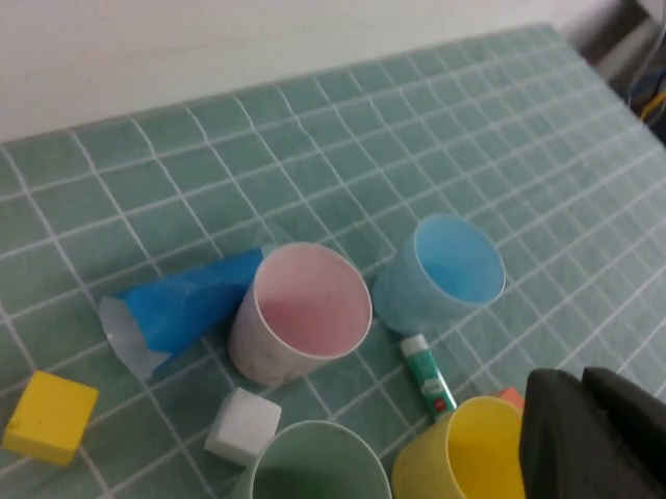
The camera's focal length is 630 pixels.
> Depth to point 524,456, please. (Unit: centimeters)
~11.6 centimeters
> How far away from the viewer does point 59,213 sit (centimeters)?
~47.4 centimeters
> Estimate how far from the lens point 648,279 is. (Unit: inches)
~29.5 inches
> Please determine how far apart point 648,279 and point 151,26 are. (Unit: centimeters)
~60.6 centimeters
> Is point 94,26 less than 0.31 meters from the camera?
nope
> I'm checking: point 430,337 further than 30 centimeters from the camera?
yep
